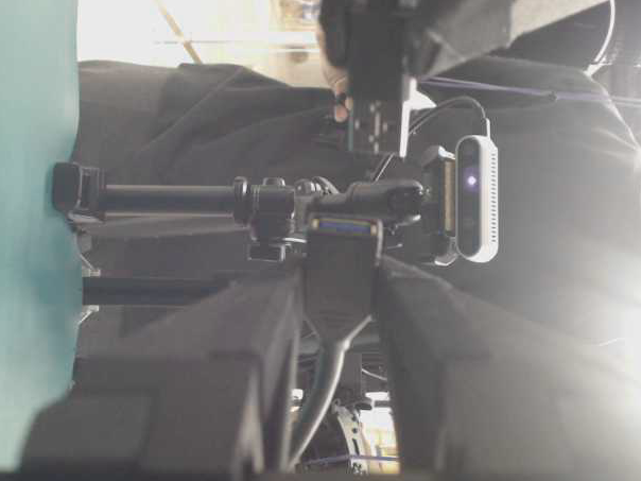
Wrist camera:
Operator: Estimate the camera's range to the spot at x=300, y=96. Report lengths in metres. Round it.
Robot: 0.94 metres
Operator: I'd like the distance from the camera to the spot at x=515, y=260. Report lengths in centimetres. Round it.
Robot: 78 centimetres
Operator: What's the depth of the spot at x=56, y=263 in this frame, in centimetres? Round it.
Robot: 50 centimetres
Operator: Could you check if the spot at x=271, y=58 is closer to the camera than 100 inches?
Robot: no
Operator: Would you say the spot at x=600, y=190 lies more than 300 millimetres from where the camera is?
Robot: yes
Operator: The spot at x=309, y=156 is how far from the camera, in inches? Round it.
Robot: 35 inches
